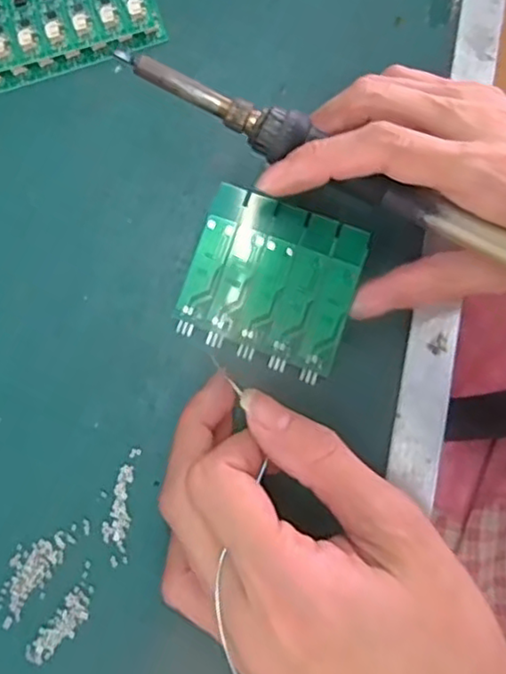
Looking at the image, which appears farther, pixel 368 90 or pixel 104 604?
pixel 104 604

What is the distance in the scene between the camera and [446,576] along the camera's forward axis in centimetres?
22.9

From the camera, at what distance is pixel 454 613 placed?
0.23m

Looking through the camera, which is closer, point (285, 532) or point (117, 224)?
point (285, 532)

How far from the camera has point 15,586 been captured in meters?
0.28

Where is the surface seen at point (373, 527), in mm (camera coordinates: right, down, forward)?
(35, 54, 226)

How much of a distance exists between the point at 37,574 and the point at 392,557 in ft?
0.47

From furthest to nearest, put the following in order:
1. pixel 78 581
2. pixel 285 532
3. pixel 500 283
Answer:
1. pixel 78 581
2. pixel 500 283
3. pixel 285 532

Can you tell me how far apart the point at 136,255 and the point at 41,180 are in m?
0.06

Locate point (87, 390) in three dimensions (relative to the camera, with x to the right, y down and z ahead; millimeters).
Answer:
(-72, 20, 287)

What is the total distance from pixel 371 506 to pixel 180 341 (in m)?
0.10

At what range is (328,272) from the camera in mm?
280

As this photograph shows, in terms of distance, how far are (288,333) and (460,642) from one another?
0.371 ft

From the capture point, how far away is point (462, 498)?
42.7cm

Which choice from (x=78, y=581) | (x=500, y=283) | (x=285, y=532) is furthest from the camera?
(x=78, y=581)

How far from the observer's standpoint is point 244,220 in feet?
0.91

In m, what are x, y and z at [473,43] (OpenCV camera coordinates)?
(0.108, -0.143, 0.293)

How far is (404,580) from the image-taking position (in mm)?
221

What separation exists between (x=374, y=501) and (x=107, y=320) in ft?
0.43

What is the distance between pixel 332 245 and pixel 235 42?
0.11 metres

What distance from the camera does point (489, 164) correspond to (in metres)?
0.22

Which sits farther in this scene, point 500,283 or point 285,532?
point 500,283

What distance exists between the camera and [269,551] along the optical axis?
21.6 centimetres
